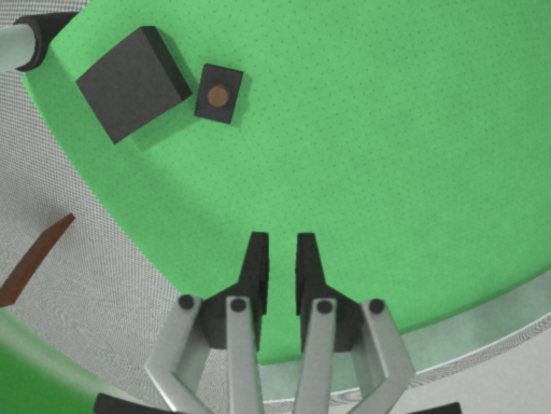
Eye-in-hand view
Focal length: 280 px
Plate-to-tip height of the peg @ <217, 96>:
1.4 cm
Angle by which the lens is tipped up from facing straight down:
35°
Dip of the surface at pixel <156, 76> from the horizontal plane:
0°
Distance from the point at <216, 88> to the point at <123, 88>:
11.6 cm
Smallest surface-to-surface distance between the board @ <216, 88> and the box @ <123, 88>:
0.9 cm
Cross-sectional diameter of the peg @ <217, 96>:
2.4 cm
